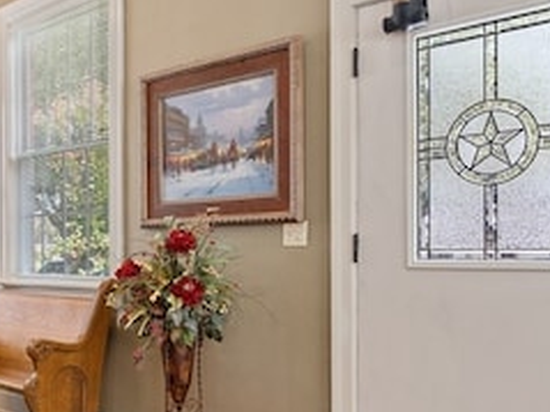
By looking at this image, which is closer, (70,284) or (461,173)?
(461,173)

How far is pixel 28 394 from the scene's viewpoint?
10.7 ft

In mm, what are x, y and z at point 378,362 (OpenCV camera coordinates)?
(413, 667, 3033)

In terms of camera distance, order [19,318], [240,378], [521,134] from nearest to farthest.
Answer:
[521,134] → [240,378] → [19,318]

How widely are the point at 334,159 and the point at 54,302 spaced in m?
1.85

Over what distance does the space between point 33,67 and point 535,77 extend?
3090 mm

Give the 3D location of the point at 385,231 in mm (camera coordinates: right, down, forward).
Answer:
(431, 116, 3055)

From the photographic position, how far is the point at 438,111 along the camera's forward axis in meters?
2.99

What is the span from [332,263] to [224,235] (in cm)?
61

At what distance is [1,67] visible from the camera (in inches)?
180

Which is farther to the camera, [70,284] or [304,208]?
[70,284]

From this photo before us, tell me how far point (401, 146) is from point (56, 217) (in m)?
2.31

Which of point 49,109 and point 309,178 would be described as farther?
point 49,109

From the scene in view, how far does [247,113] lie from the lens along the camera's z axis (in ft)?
11.2

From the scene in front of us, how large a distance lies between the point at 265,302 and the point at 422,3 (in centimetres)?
142

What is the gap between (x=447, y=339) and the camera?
2.89 meters

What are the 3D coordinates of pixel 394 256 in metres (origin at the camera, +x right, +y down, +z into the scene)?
(0.46, 0.22, 3.02)

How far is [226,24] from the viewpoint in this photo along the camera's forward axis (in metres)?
3.54

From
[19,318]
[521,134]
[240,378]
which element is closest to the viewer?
[521,134]

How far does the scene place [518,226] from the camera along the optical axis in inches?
110

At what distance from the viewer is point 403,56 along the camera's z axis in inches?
120

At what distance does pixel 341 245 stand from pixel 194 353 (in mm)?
842

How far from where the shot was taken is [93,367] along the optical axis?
11.7ft
